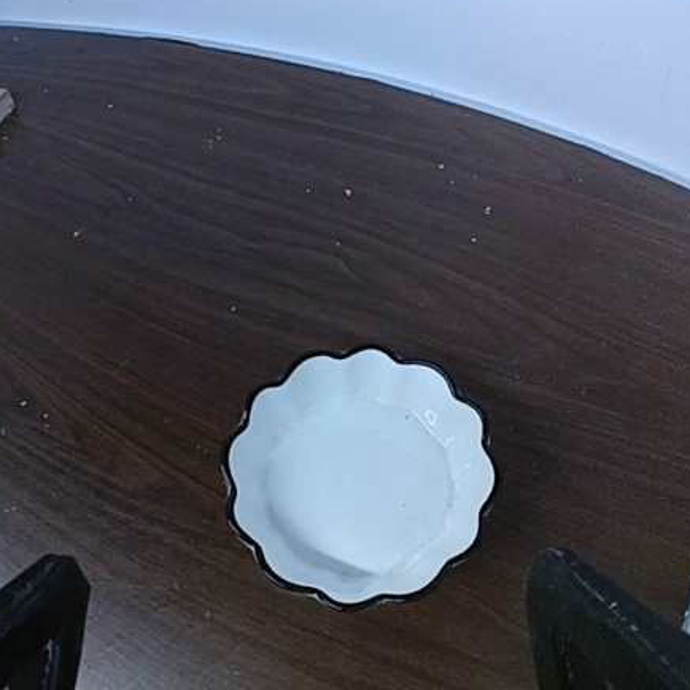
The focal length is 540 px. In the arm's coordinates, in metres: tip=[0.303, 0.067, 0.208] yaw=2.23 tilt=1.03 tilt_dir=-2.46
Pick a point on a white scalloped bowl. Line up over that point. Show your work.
White scalloped bowl: at (360, 474)
Spot straight below the gripper: (321, 622)
Error right in the image ≈ 0.023 m
Error up in the image ≈ 0.082 m
Image right, in the arm's axes = (cos(yaw), sin(yaw)) = (cos(2.23), sin(2.23)) = (-0.612, 0.790)
Image up, in the arm's axes = (-sin(yaw), cos(yaw)) = (-0.790, -0.612)
Move = error right × image right + error up × image up = 0.023 × (-0.612, 0.790) + 0.082 × (-0.790, -0.612) = (-0.079, -0.032) m
Goal = tip + move = (0.303, 0.067) + (-0.079, -0.032) = (0.224, 0.035) m
Length of the move = √((-0.079)² + (-0.032)²) = 0.085 m
Lined up already (within 0.02 m)? 0.085 ≥ 0.02, so no
